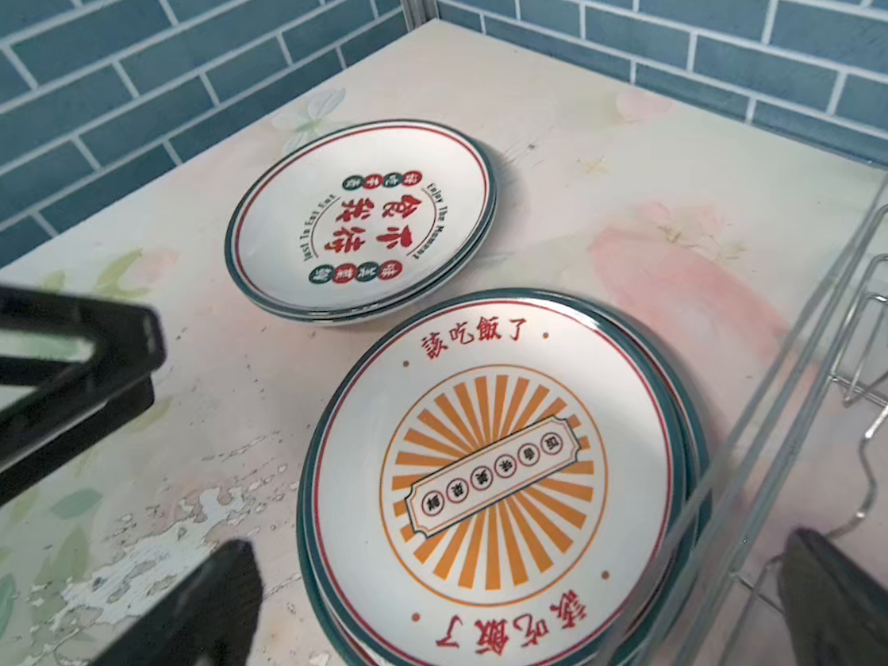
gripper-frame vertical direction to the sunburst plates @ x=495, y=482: down
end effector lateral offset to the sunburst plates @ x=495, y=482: left by 5 millimetres
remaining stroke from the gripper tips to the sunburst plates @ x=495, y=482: 131 millimetres
